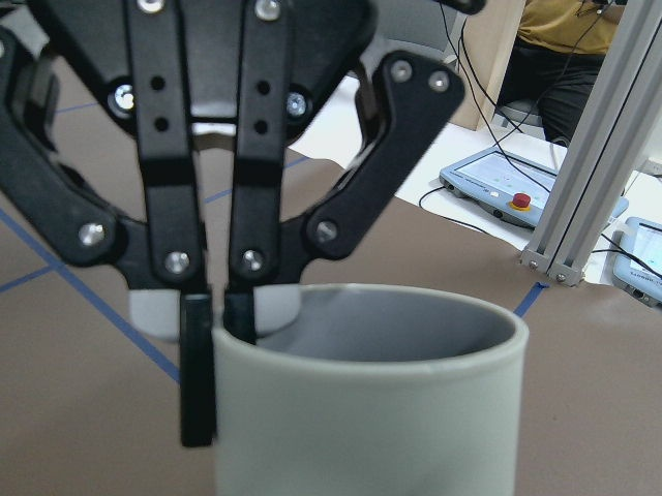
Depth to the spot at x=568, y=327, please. Looks like 49.5 cm.
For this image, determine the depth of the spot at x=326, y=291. The depth is 14.5 cm.
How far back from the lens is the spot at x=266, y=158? The depth is 11.2 cm.
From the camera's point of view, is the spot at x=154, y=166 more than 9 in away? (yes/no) no
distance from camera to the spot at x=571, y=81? It's roughly 140.0 cm from the lens.
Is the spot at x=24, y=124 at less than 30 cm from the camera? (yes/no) yes
